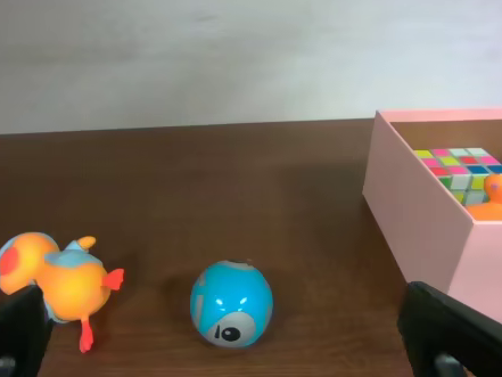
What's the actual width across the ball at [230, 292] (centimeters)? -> It measures about 5.6 centimeters.
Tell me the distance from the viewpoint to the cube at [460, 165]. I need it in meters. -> Roughly 0.361 meters.
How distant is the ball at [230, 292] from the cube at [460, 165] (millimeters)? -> Around 269 millimeters, point to point.
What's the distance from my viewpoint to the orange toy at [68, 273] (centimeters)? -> Looks like 27.3 centimeters.
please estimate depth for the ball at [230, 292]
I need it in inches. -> The depth is 9.6 inches.
